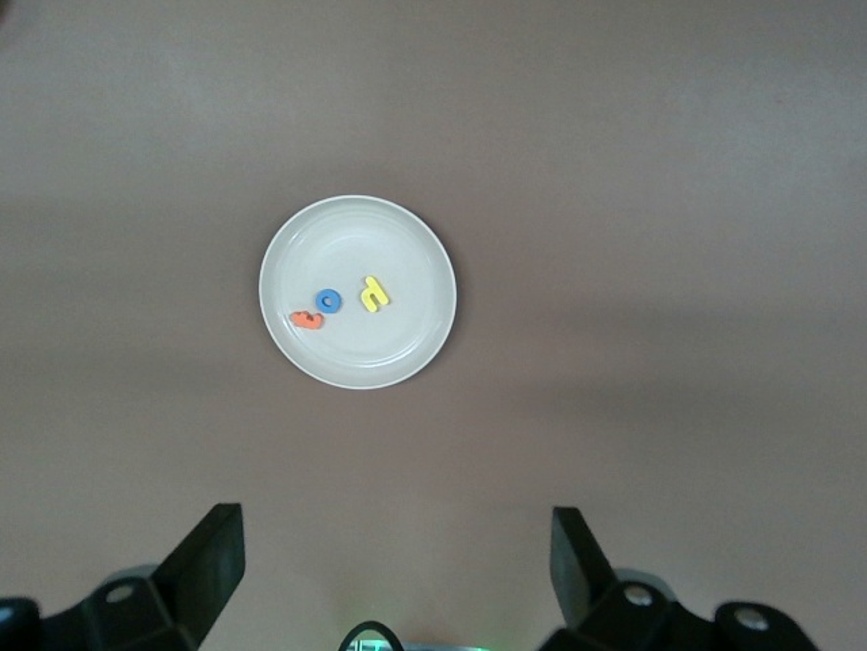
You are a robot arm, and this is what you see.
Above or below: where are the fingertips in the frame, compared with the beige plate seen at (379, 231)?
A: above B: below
B
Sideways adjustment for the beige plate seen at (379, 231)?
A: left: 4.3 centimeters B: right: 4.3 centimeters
A
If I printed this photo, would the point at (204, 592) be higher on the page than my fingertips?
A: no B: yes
A
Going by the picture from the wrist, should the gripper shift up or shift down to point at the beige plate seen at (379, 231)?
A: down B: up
B
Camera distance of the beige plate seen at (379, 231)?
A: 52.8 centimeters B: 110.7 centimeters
A
